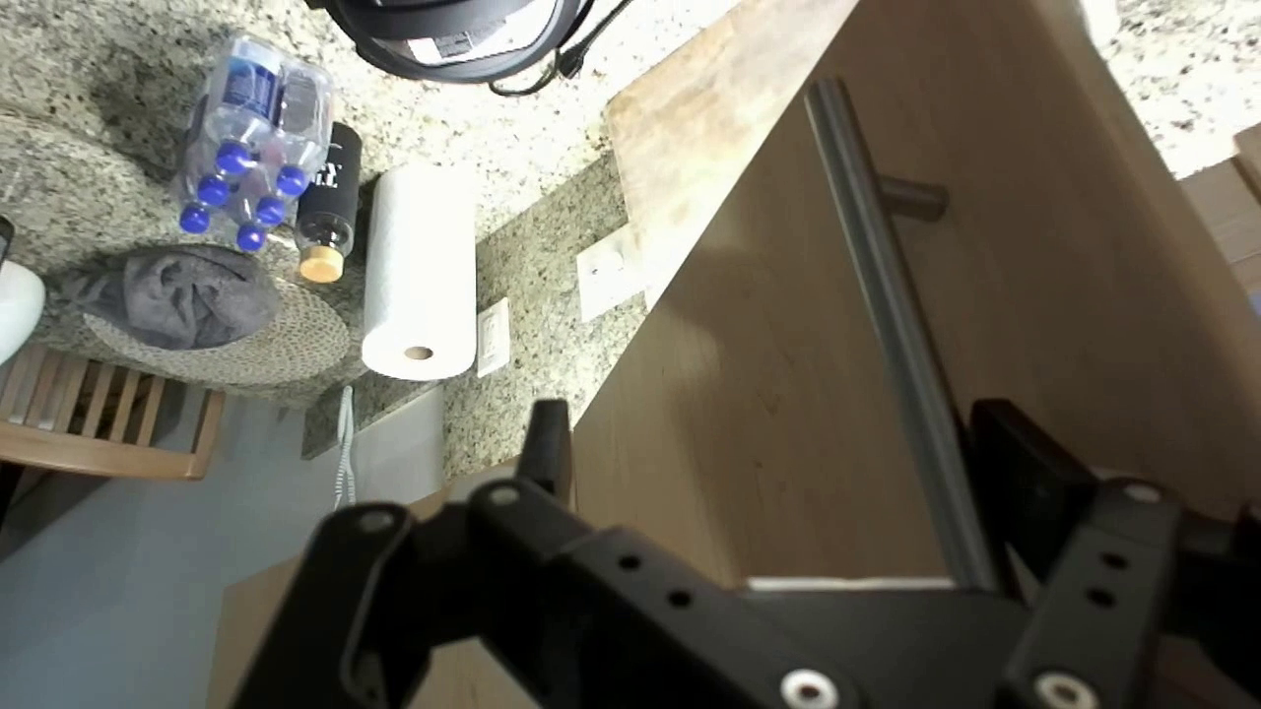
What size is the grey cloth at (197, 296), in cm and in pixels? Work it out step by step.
Actual span ≈ 28.7 cm
Edges: (77, 304), (275, 291)
Span in pixels = √((275 − 77)² + (304 − 291)²) = 198 px
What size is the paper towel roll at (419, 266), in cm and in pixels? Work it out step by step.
Actual span ≈ 32.6 cm
Edges: (419, 164), (419, 379)
Span in pixels = 379 − 164 = 215 px
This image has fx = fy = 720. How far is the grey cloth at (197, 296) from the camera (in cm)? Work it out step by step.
Distance = focal length × actual span / span in pixels = 720 × 28.7 / 198 = 104.4 cm
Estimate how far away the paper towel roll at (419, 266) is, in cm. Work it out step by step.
Distance = focal length × actual span / span in pixels = 720 × 32.6 / 215 = 109.2 cm
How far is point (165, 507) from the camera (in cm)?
189.6
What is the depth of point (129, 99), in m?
0.914
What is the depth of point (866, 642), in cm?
8.7
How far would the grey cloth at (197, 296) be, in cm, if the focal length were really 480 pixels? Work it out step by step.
Distance = focal length × actual span / span in pixels = 480 × 28.7 / 198 = 69.6 cm
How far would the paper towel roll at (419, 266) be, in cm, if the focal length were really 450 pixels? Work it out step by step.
Distance = focal length × actual span / span in pixels = 450 × 32.6 / 215 = 68.2 cm
